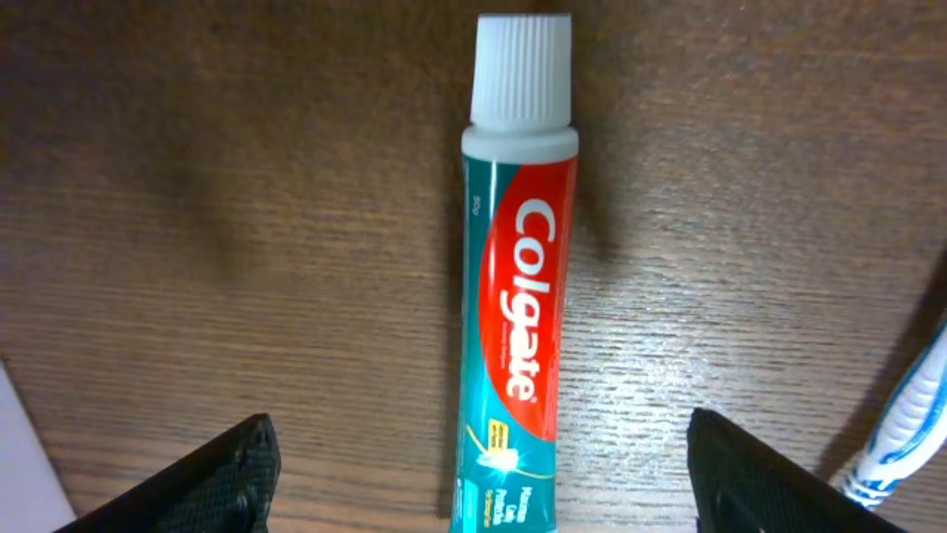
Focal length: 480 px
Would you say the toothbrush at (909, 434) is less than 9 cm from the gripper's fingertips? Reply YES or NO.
NO

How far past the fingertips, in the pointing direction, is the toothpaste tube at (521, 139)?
Close to 1.3 cm.

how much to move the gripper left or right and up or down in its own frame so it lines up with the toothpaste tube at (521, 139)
The gripper should go 0.9 cm to the right and 5.6 cm up.

